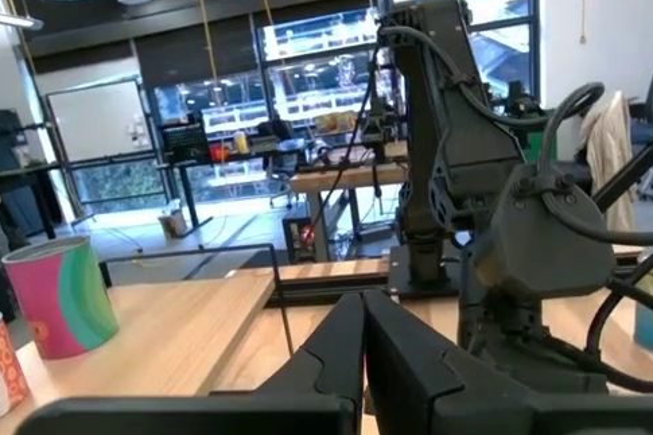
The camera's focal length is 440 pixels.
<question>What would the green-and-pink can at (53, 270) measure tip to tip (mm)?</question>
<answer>Approx. 95 millimetres.</answer>
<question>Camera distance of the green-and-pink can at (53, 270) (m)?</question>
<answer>Approx. 0.325 metres.</answer>
